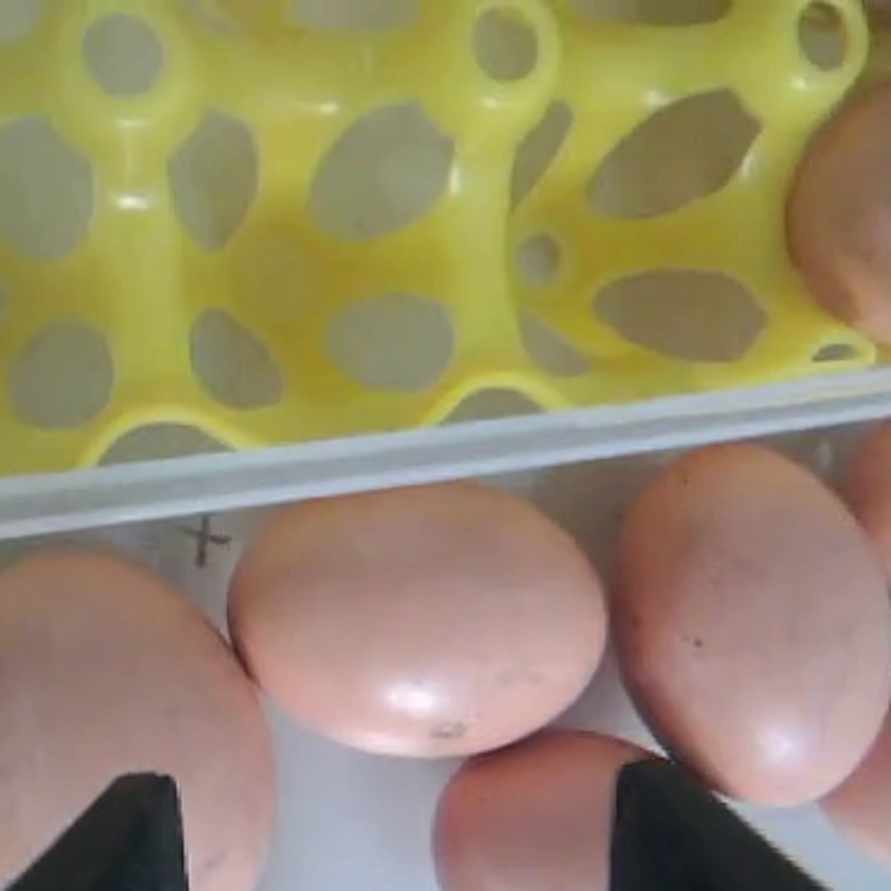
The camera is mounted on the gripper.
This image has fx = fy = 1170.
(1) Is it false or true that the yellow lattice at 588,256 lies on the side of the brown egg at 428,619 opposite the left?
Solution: true
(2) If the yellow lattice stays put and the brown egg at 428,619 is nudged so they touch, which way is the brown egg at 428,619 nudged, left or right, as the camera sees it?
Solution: right
